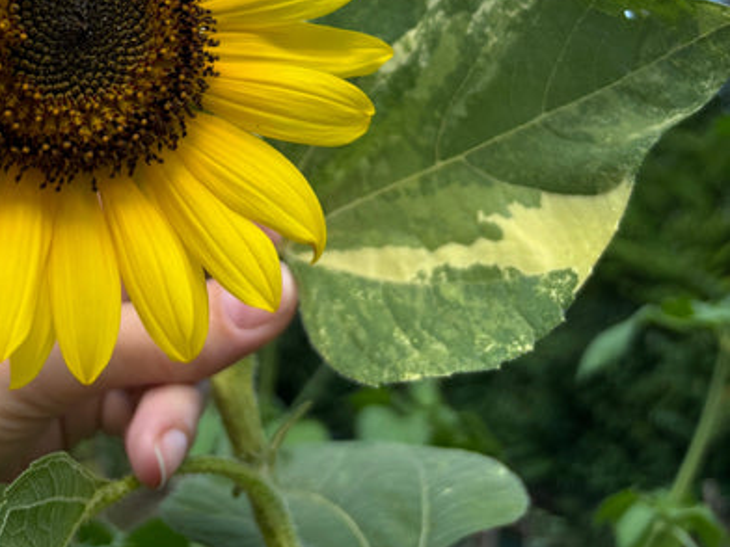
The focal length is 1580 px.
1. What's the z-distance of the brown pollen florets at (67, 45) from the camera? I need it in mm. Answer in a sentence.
Seen from the camera, the brown pollen florets at (67, 45) lies at a depth of 363 mm.
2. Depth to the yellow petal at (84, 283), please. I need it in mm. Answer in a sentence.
The yellow petal at (84, 283) is at a depth of 339 mm.
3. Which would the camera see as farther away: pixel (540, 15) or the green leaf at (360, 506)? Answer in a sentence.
From the camera's viewpoint, the farther of pixel (540, 15) and the green leaf at (360, 506) is the green leaf at (360, 506).
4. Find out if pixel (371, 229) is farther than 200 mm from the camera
Yes
